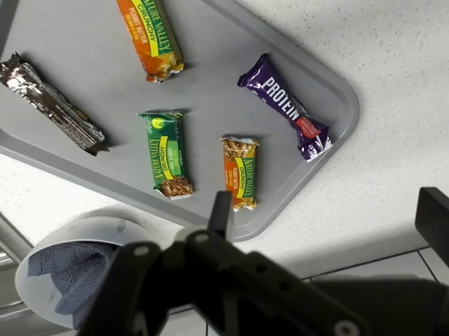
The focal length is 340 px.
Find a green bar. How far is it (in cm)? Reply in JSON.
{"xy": [167, 151], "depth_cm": 43.2}
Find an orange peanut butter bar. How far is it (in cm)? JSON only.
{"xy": [241, 171], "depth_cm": 45.6}
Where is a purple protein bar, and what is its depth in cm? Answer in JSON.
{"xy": [281, 102], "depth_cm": 40.3}
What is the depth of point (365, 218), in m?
0.570
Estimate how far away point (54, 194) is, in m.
0.480
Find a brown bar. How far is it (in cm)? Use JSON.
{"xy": [50, 105], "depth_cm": 37.8}
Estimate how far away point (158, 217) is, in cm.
52.2
